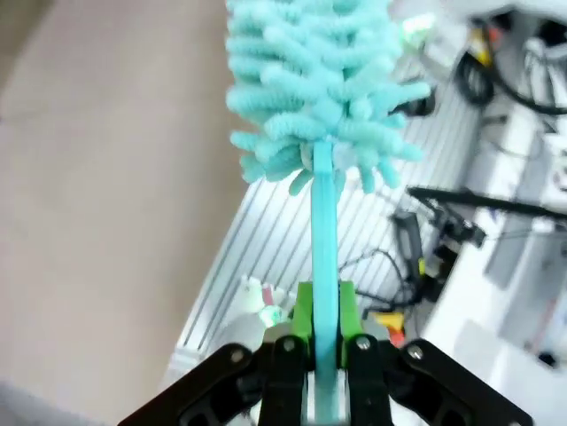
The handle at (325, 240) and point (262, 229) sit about 0.475m from each other.
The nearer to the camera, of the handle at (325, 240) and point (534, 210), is the handle at (325, 240).
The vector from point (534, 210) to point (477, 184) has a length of 0.410m.
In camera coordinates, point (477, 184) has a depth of 0.691m.
